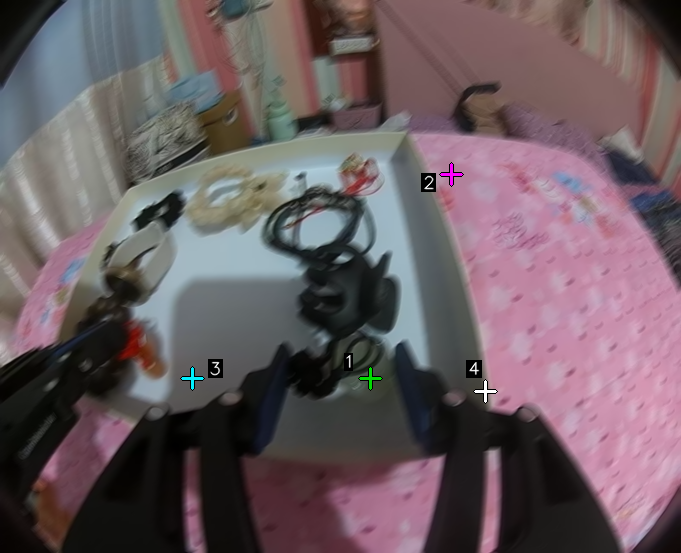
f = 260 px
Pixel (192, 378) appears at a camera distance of 0.140 meters.
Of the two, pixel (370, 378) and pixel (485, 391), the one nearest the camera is pixel (485, 391).
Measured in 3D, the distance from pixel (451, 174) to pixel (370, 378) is 0.188 meters.
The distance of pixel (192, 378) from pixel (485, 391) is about 0.164 meters.
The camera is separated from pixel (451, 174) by 0.207 meters.
